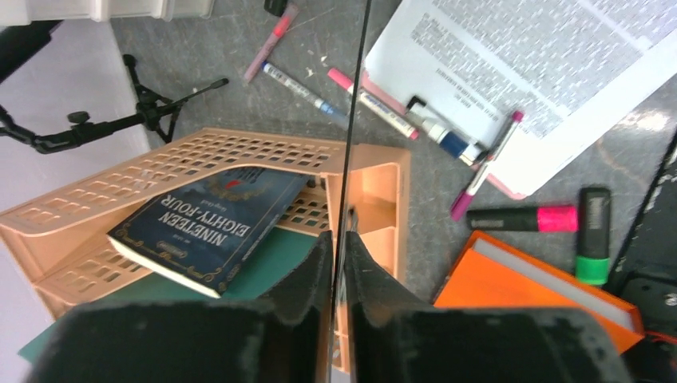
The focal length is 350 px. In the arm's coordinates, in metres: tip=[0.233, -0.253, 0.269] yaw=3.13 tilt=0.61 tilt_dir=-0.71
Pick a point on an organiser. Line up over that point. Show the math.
Organiser: pixel (55, 227)
Where the gripper would land: (460, 103)
Offset right in the picture ≈ -0.276 m
Offset up in the picture ≈ -0.080 m
Picture right, in the arm's axes = (cos(yaw), sin(yaw)) = (cos(3.13), sin(3.13)) = (-1.000, 0.012)
Picture up, in the arm's axes = (-sin(yaw), cos(yaw)) = (-0.012, -1.000)
Move = offset right * picture right + offset up * picture up = -0.276 * (-1.000, 0.012) + (-0.080) * (-0.012, -1.000) = (0.277, 0.077) m
Goal = tip + move = (0.233, -0.253) + (0.277, 0.077) = (0.510, -0.176) m
Distance to move = sqrt(0.277^2 + 0.077^2) = 0.288 m
Lined up already (within 0.02 m)? 0.288 >= 0.02, so no
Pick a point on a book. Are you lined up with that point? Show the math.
Book: pixel (499, 278)
Where the gripper would land: (460, 103)
Offset right in the picture ≈ 0.074 m
Offset up in the picture ≈ -0.169 m
Picture right, in the arm's axes = (cos(yaw), sin(yaw)) = (cos(3.13), sin(3.13)) = (-1.000, 0.012)
Picture up, in the arm's axes = (-sin(yaw), cos(yaw)) = (-0.012, -1.000)
Move = offset right * picture right + offset up * picture up = 0.074 * (-1.000, 0.012) + (-0.169) * (-0.012, -1.000) = (-0.072, 0.170) m
Goal = tip + move = (0.233, -0.253) + (-0.072, 0.170) = (0.161, -0.083) m
Distance to move = sqrt((-0.072)^2 + 0.170^2) = 0.185 m
Lined up (within 0.02 m)? 0.185 >= 0.02, so no
